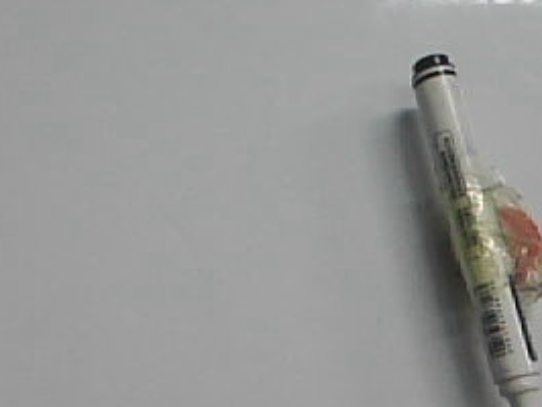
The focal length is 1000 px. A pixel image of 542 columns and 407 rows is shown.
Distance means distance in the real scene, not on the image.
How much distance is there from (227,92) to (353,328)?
96 millimetres

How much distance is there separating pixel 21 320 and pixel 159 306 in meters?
0.046

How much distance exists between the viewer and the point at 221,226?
34.3cm

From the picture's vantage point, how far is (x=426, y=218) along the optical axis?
34.5 cm

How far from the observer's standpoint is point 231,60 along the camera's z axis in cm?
36.4

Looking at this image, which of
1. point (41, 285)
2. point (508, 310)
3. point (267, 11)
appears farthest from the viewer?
point (267, 11)

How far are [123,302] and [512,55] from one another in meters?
0.163

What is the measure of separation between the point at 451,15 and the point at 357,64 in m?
0.039

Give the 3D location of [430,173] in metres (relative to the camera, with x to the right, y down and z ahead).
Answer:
(0.056, -0.010, 0.350)

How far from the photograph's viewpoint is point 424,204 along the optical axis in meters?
0.346

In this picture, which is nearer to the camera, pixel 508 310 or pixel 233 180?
pixel 508 310

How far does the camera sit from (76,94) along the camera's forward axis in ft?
1.179

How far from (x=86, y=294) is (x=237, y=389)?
6.0 cm

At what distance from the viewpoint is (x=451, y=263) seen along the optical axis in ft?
1.112

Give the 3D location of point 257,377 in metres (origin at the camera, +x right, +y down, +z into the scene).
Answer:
(-0.004, 0.057, 0.326)

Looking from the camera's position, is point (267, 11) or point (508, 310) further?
point (267, 11)

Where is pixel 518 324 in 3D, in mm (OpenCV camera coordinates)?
(76, 37, 307)

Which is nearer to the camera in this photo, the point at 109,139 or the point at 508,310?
the point at 508,310

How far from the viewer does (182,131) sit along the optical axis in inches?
13.98

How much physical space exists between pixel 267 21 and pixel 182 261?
0.311 ft

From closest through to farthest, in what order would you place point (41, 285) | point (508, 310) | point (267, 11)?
point (508, 310) < point (41, 285) < point (267, 11)

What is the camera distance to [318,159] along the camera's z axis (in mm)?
351

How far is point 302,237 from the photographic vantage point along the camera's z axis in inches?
13.47
